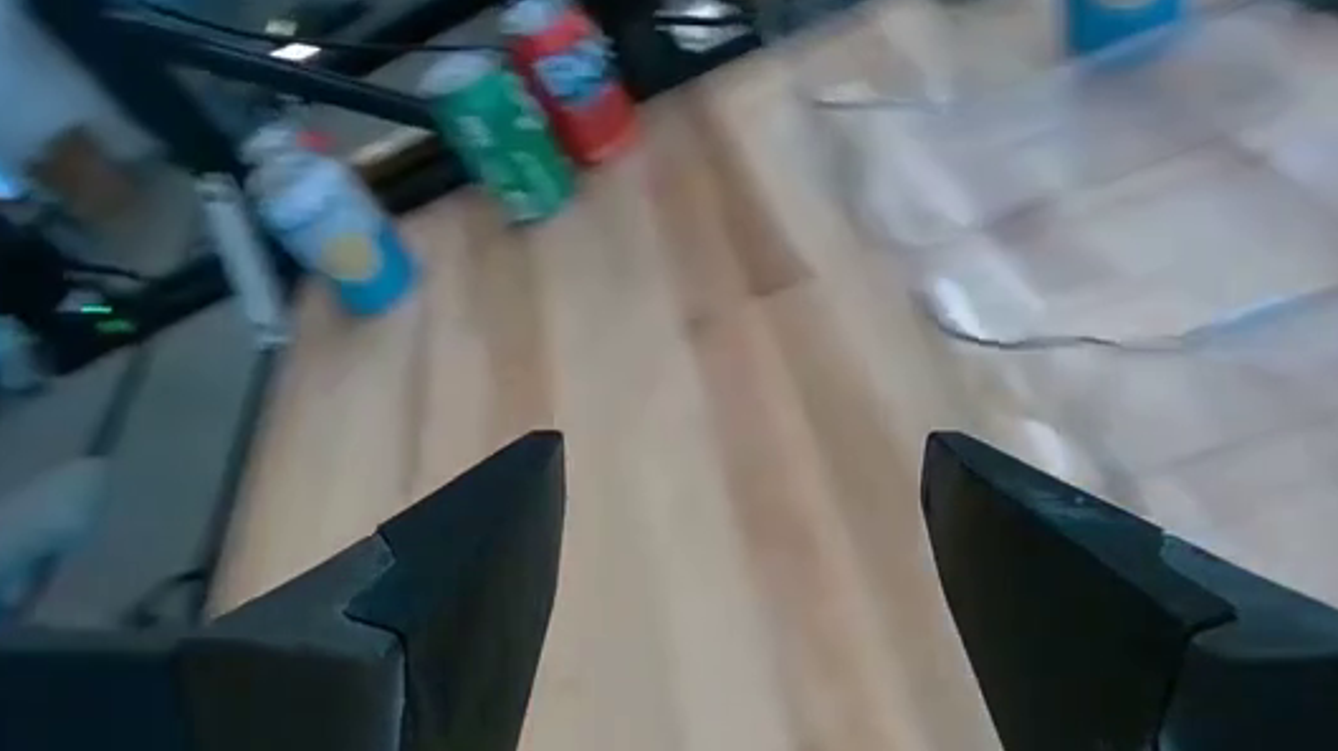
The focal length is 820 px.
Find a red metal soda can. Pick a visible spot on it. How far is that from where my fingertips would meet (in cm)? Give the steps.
Where the fingertips would meet: pixel (750, 471), depth ≈ 10.9 cm
Red metal soda can: pixel (562, 56), depth ≈ 58.5 cm
Ahead = object depth - fingertip depth = 58.5 - 10.9 = 47.6 cm
Right of the fingertips ≈ -8.8 cm
Down from the fingertips ≈ -21.5 cm
Total distance = √(ahead² + right² + down²) = √(47.6² + (-8.8)² + (-21.5)²) = 53.0 cm
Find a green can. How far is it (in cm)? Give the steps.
Pixel: (494, 125)
Edge pixels: (445, 56), (554, 211)
Size in the image = √((554 - 445)² + (211 - 56)²) = 189 px
Actual size ≈ 13.5 cm
Distance = focal length × actual size / size in the image = 820 × 13.5 / 189 = 58.6 cm
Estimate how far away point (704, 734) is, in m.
0.32
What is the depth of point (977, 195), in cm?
46.6
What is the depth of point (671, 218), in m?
0.57
